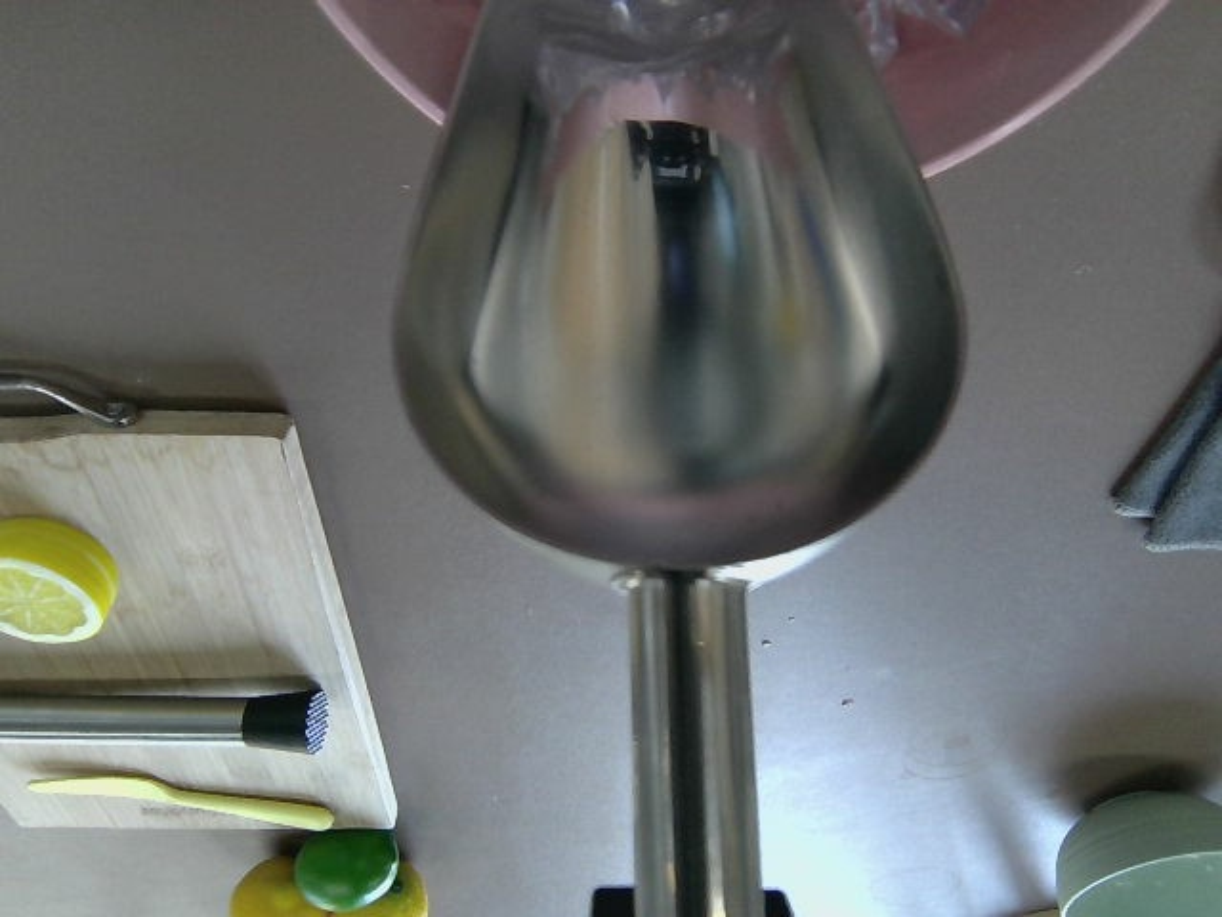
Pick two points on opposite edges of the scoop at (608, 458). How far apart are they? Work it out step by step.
True span ≈ 8.3 cm
Endpoints: (436, 458), (917, 458)
Span in pixels = 917 − 436 = 481 px
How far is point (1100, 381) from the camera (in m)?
0.36
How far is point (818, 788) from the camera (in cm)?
57.1
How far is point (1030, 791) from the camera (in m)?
0.58
